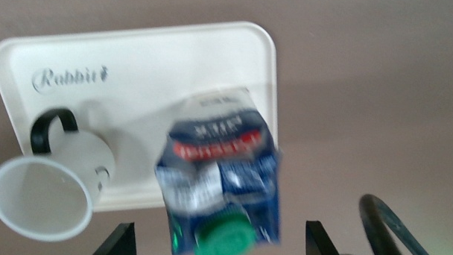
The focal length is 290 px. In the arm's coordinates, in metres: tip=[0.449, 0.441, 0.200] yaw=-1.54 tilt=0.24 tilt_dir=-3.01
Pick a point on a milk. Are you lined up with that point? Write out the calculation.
Milk: pixel (222, 184)
Where the gripper would land: (220, 226)
Gap right in the image ≈ 0.003 m
Gap up in the image ≈ 0.028 m
Image right, in the arm's axes = (cos(yaw), sin(yaw)) = (cos(-1.54), sin(-1.54)) = (0.031, -1.000)
Image up, in the arm's axes = (-sin(yaw), cos(yaw)) = (1.000, 0.031)
Move = gap right × image right + gap up × image up = 0.003 × (0.031, -1.000) + 0.028 × (1.000, 0.031) = (0.028, -0.002) m
Target = tip + move = (0.449, 0.441) + (0.028, -0.002) = (0.477, 0.439) m
Distance to move = √(0.028² + (-0.002)²) = 0.028 m
Lined up (within 0.02 m)? 0.028 ≥ 0.02, so no
